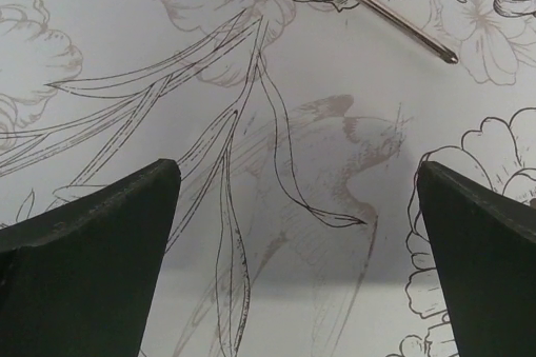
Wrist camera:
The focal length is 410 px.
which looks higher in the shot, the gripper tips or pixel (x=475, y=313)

The gripper tips.

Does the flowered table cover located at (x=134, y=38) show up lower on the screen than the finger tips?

No.

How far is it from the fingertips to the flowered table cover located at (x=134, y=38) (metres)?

0.086 m.

